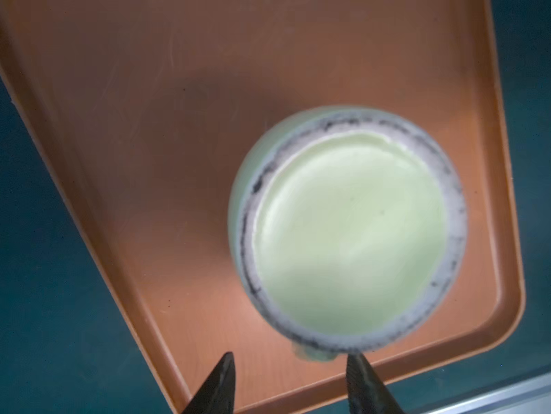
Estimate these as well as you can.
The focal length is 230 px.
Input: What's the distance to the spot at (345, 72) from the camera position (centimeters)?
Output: 14.9 centimeters
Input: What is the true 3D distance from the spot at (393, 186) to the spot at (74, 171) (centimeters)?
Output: 18.8 centimeters
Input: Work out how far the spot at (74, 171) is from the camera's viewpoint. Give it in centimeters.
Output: 15.9 centimeters
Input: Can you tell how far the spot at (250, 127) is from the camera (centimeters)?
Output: 15.4 centimeters
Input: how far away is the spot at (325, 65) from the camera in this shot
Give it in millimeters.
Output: 149 millimeters
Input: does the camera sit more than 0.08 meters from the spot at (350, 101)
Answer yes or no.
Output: yes
